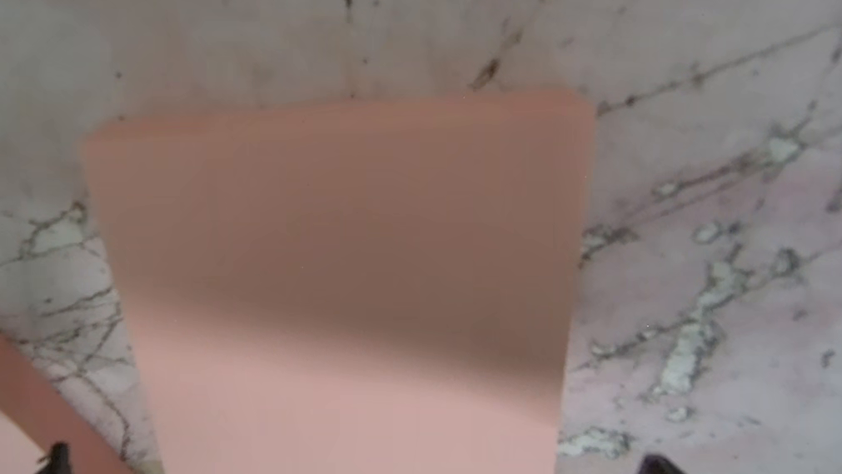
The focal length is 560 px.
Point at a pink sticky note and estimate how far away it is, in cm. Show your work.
Position in the image: (341, 249)
Edge pixels: (125, 318), (574, 292)
Size in the image = √((574 − 125)² + (318 − 292)²) = 450 px
Real size ≈ 7.6 cm
Distance from the camera = focal length × real size ÷ size in the image = 560 × 7.6 ÷ 450 = 9.5 cm
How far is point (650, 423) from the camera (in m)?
0.118
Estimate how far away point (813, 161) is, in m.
0.094
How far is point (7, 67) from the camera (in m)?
0.089
